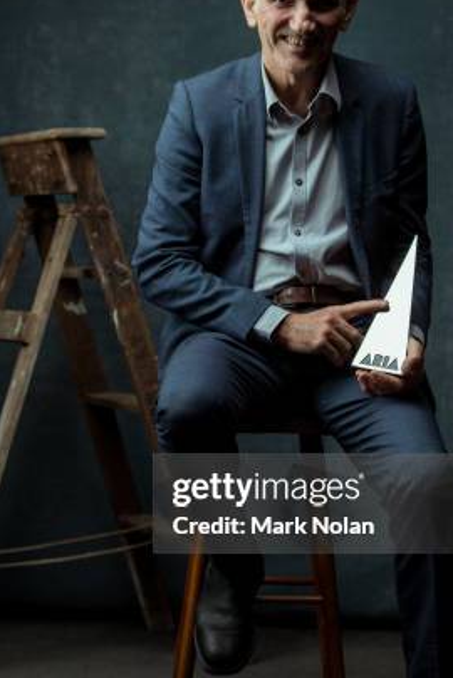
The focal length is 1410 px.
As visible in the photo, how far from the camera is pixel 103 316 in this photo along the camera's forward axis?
3.88 meters

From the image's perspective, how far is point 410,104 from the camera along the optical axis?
296 cm

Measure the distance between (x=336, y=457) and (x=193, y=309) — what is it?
117 cm

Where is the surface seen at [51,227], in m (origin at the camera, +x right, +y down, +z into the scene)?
(-0.45, -0.29, 3.65)

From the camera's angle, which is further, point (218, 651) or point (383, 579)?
point (383, 579)

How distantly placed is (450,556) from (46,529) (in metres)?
1.68

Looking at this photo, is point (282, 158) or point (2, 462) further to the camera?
point (2, 462)

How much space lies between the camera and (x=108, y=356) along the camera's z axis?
391cm

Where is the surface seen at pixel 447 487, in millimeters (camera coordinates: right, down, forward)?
(402, 270, 2560)

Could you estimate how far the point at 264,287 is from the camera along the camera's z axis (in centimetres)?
287

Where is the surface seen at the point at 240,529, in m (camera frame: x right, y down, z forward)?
(0.03, 0.38, 2.80)

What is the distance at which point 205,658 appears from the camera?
2751mm

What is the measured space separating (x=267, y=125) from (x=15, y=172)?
0.92m

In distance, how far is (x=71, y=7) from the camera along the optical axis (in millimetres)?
3808

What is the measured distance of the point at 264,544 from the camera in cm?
384

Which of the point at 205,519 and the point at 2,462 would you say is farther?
the point at 2,462

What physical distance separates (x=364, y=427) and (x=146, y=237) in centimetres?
61

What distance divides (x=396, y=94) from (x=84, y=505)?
1570mm

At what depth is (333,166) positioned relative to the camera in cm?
290

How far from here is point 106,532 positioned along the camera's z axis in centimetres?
389

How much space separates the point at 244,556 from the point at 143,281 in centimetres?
59
